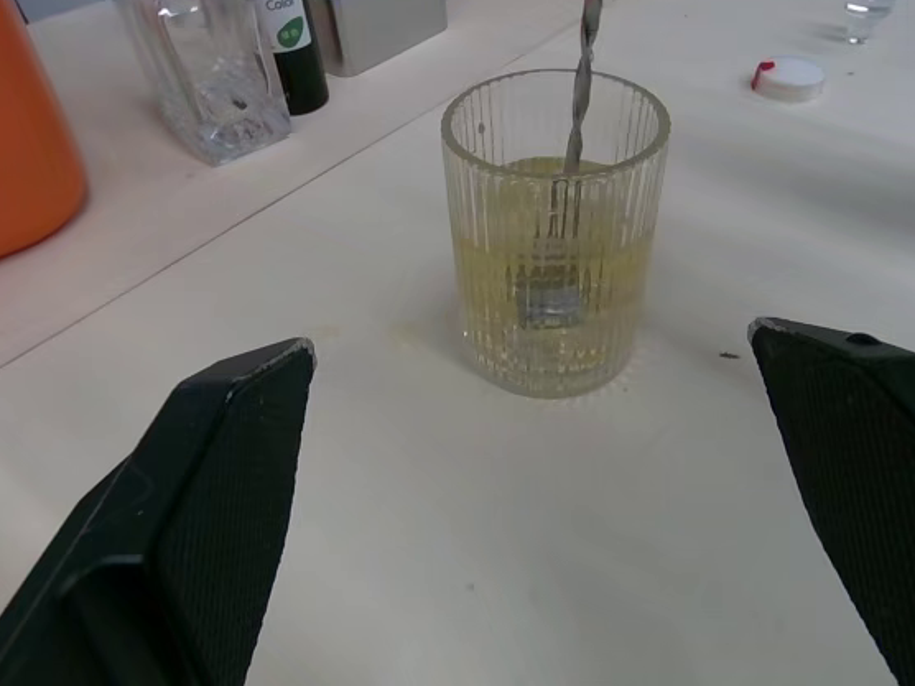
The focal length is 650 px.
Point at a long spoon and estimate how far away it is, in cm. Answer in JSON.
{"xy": [581, 79], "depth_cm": 22.3}
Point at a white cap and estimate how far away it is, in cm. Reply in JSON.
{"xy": [790, 79], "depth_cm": 37.5}
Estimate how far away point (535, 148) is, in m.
0.236
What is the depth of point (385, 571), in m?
0.190
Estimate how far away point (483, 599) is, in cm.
18.2
